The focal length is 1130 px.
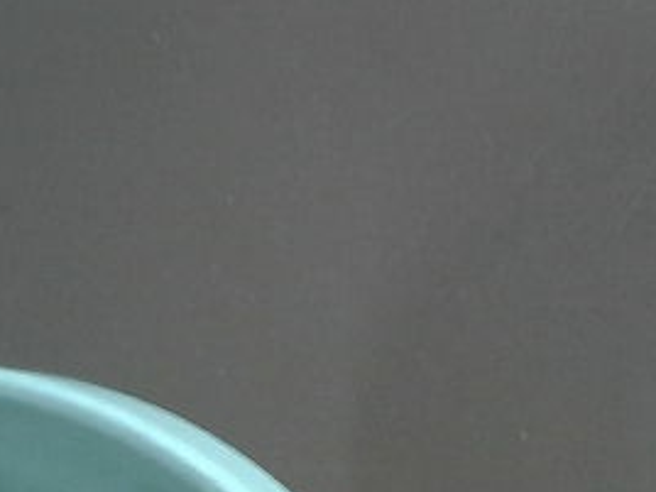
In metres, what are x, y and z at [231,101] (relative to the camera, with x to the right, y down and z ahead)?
(-0.022, -0.033, 0.262)

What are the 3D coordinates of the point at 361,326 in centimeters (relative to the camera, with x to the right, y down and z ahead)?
(0.7, 1.8, 25.2)

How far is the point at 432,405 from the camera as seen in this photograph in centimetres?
24.8

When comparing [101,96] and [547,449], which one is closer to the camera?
[547,449]

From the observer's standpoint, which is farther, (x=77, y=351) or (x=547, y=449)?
(x=77, y=351)

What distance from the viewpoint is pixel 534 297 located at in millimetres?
244

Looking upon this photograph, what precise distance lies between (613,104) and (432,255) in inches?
2.00

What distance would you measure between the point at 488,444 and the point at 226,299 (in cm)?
6.7

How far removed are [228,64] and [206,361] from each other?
0.225 ft

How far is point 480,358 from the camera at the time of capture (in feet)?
0.806

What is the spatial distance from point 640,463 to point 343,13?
0.388 feet

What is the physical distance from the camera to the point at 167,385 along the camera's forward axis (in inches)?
10.30

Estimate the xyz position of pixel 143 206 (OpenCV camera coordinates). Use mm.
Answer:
(-43, -9, 265)

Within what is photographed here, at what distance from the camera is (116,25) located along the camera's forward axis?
269mm

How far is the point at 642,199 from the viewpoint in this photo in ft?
0.786

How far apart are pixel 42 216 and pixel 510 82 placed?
11.4 centimetres

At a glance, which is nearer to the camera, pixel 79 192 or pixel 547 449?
pixel 547 449

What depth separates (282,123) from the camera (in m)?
0.258

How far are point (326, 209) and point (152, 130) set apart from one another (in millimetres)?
46

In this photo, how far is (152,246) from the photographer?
26.4 cm

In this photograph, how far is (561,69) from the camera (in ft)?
0.802
